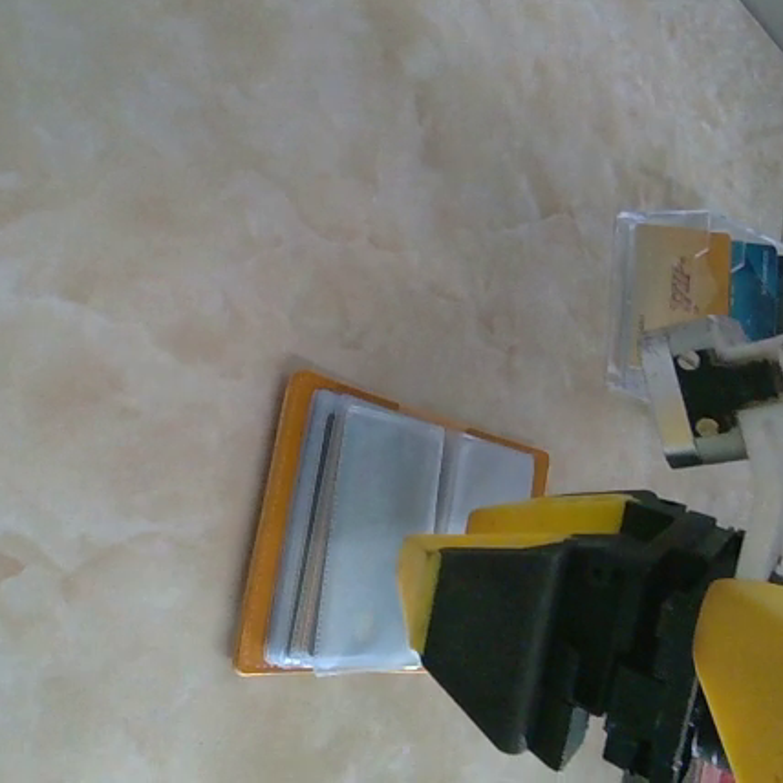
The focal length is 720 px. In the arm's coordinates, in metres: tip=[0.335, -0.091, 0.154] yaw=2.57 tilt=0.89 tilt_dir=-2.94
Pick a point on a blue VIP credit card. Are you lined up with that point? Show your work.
Blue VIP credit card: pixel (752, 260)
Where the gripper would land if lowered straight down: (1, 518)
Gap right in the image ≈ 0.393 m
Gap up in the image ≈ 0.128 m
Image right, in the arm's axes = (cos(yaw), sin(yaw)) = (cos(2.57), sin(2.57)) = (-0.841, 0.541)
Image up, in the arm's axes = (-sin(yaw), cos(yaw)) = (-0.541, -0.841)
Move = gap right × image right + gap up × image up = 0.393 × (-0.841, 0.541) + 0.128 × (-0.541, -0.841) = (-0.400, 0.105) m
New position = tip + move = (0.335, -0.091) + (-0.400, 0.105) = (-0.065, 0.014) m
Length of the move = √((-0.400)² + 0.105²) = 0.414 m
Lined up (within 0.02 m)? 0.414 ≥ 0.02, so no
